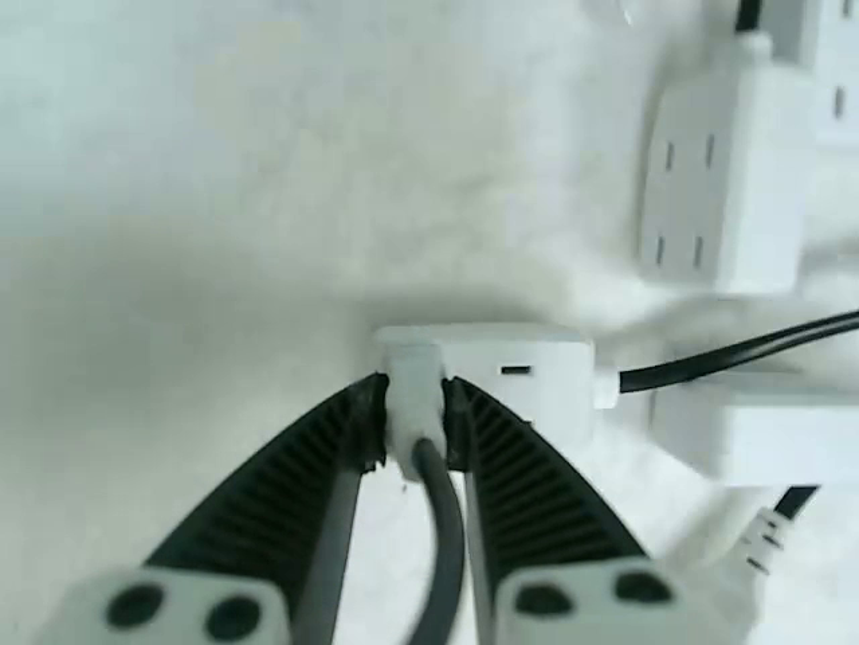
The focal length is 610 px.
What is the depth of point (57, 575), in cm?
15.2
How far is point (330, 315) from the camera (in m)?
0.151
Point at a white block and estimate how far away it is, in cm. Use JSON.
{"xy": [517, 378], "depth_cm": 15.7}
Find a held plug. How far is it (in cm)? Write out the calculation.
Location: (410, 364)
Endpoints: (386, 412), (443, 409)
Size in pixels = sqrt((443 - 386)**2 + (412 - 409)**2) = 57 px
Physical size ~ 1.2 cm
Depth = focal length * physical size / size in pixels = 610 * 1.2 / 57 = 12.8 cm
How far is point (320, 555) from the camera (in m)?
0.090
